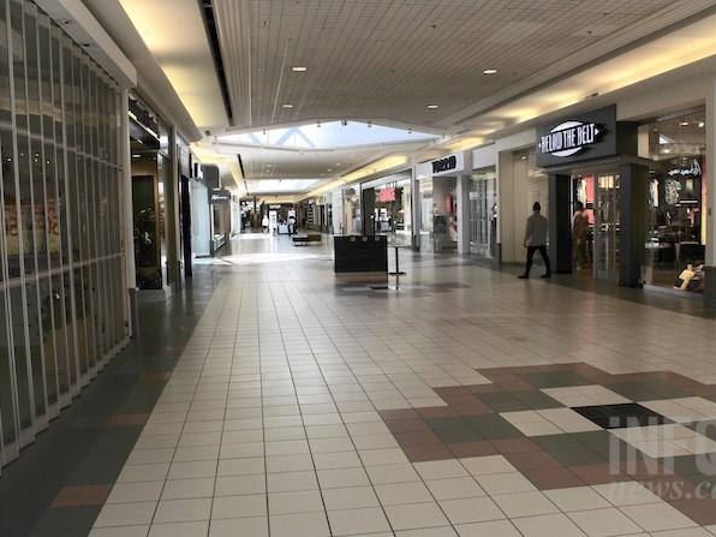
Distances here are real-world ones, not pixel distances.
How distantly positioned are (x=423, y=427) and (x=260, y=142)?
727 inches

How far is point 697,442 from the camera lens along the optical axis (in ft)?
13.0

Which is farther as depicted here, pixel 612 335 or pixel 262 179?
pixel 262 179

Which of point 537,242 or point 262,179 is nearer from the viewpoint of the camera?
point 537,242

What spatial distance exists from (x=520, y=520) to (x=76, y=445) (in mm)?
2619

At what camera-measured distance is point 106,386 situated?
18.4ft

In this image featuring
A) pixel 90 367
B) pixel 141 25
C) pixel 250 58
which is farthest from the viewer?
pixel 250 58

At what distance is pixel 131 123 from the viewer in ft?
27.3

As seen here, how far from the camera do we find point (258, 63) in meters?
9.77

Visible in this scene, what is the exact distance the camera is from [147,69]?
824cm

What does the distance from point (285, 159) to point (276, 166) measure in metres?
4.00

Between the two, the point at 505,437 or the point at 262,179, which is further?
the point at 262,179

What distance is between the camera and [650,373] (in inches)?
224

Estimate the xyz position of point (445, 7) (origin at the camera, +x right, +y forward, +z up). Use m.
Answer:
(0.92, 7.39, 2.76)

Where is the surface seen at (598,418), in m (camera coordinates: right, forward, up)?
(1.54, 4.46, -0.96)

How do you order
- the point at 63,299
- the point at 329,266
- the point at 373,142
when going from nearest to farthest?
the point at 63,299
the point at 329,266
the point at 373,142

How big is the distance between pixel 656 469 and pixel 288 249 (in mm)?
26176

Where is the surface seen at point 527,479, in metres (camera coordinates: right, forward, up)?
(0.84, 3.45, -1.04)

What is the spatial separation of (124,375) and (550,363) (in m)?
3.69

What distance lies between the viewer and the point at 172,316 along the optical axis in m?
9.54

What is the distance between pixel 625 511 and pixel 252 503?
1665mm

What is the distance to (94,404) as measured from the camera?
16.6 feet

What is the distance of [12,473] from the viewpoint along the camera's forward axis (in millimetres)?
3655
